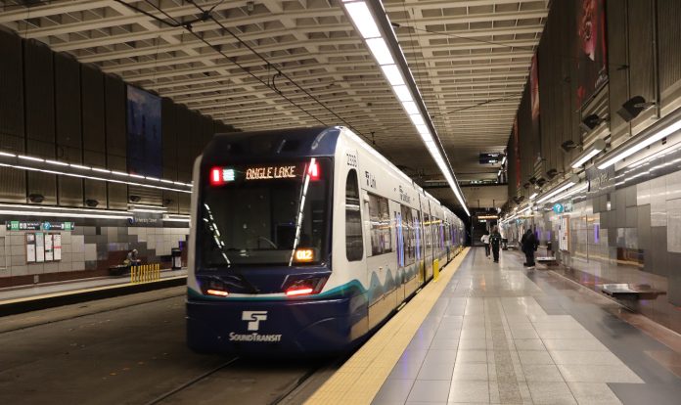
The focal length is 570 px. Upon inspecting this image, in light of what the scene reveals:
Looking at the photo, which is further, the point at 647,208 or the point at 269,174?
the point at 647,208

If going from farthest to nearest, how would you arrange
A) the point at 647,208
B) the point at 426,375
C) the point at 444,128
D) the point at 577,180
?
the point at 444,128, the point at 577,180, the point at 647,208, the point at 426,375

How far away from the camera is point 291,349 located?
6.30m

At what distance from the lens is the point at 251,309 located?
6.37 m

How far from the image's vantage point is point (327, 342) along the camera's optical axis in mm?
6328

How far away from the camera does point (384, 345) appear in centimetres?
680

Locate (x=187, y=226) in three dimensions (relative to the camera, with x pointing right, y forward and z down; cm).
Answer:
(-781, 2886, 122)

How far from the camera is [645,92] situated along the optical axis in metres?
8.26

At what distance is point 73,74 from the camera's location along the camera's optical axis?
19891mm

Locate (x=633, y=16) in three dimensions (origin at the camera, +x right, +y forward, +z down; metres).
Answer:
(4.44, 8.58, -2.83)

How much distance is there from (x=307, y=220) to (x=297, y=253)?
1.32 ft

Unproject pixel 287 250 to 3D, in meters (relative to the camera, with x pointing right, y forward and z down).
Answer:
(-0.62, 6.53, 0.56)

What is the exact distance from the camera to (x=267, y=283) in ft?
21.0

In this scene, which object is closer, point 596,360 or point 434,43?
point 596,360

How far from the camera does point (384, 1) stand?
15.0 m

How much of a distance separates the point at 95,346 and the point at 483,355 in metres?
6.08

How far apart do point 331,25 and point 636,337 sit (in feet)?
39.6

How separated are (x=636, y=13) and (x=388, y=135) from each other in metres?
24.5

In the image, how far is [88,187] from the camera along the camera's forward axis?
21.0m

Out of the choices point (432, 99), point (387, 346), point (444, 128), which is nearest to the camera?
point (387, 346)

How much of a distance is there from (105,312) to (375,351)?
9.62m

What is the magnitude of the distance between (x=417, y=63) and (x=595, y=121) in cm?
1051

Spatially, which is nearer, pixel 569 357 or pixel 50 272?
pixel 569 357
